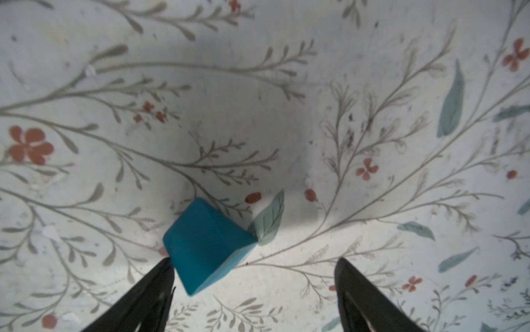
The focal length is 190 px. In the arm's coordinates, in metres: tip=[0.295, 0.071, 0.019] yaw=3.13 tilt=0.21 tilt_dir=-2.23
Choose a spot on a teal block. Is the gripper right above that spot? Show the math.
Teal block: pixel (205, 244)
Where the gripper would land: (250, 251)
Error right in the image: about -0.022 m
Error up in the image: about 0.018 m
Image right, in the arm's axes = (cos(yaw), sin(yaw)) = (cos(3.13), sin(3.13)) = (-1.000, 0.012)
Image up, in the arm's axes = (-sin(yaw), cos(yaw)) = (-0.012, -1.000)
Move = error right * image right + error up * image up = -0.022 * (-1.000, 0.012) + 0.018 * (-0.012, -1.000) = (0.022, -0.018) m
New position = tip + move = (0.295, 0.071) + (0.022, -0.018) = (0.317, 0.053) m
Distance to move = sqrt(0.022^2 + (-0.018)^2) = 0.028 m
Lined up (within 0.02 m)? 0.028 >= 0.02, so no
